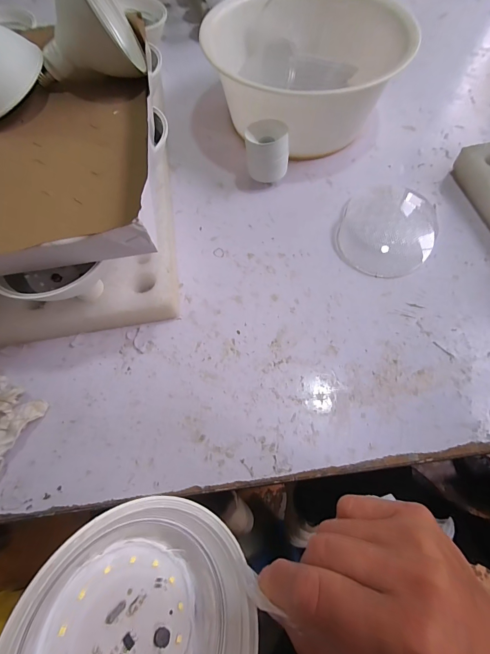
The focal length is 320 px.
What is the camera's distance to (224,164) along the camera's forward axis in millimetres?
488

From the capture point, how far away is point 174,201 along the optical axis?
458 millimetres

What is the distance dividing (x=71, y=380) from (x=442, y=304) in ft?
1.440

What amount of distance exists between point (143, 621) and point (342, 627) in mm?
107

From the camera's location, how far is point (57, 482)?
1.017 feet

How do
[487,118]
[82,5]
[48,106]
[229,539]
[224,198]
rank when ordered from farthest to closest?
[487,118] > [224,198] > [48,106] > [82,5] > [229,539]

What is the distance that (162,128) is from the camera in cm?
34.2

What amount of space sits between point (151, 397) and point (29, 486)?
14.0 cm

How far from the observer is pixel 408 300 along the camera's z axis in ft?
1.249

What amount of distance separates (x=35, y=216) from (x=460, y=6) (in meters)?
0.920

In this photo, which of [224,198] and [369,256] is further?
[224,198]

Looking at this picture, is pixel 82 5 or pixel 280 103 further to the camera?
pixel 280 103

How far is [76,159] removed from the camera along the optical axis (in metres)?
0.323

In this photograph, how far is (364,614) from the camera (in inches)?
4.85

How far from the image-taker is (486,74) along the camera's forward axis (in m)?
0.556

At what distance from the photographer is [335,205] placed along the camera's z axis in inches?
17.46

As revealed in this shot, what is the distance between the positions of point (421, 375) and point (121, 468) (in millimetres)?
325

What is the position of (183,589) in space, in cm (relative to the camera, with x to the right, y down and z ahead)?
(-3.5, 15.1, 18.2)

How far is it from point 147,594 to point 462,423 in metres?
0.314

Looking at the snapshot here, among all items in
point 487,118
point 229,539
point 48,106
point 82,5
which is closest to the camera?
point 229,539

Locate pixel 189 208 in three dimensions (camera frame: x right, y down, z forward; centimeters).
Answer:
(-7.9, -16.8, 45.1)

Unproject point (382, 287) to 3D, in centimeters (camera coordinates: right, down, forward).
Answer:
(16.9, -4.8, 38.9)

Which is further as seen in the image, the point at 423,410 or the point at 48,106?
the point at 48,106
